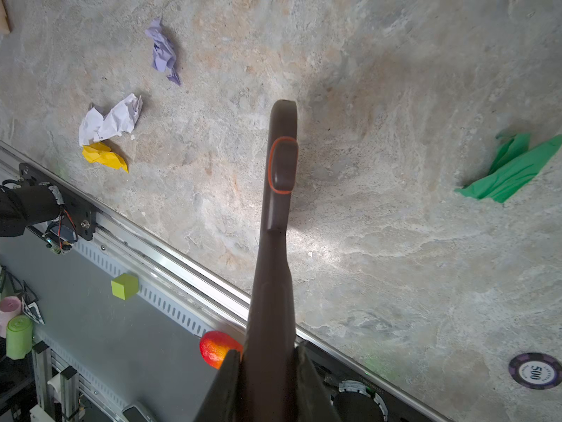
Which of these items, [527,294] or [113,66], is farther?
[113,66]

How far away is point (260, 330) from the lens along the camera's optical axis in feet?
0.28

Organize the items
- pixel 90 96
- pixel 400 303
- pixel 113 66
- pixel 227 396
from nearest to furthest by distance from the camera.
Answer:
pixel 227 396 → pixel 400 303 → pixel 113 66 → pixel 90 96

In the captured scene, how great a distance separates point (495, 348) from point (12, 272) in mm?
979

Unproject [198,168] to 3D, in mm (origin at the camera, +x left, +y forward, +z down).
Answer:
(117, 323, -53)

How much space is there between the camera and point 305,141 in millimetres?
274

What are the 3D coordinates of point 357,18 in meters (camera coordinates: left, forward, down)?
(-0.068, 0.238, -0.163)

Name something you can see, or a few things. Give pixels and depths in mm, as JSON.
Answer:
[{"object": "green scrap", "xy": [511, 168], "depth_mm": 212}]

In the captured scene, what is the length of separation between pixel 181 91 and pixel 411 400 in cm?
45.9

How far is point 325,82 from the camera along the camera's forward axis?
0.840 feet

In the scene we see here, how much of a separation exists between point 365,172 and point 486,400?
0.28m

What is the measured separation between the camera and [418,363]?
11.45 inches

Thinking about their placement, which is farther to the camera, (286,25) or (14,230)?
(14,230)

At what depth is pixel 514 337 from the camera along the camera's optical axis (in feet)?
0.84

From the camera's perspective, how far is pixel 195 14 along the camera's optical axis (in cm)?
27.9

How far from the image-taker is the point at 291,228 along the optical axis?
0.30m

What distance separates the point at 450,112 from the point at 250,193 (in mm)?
213

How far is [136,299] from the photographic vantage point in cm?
42.0
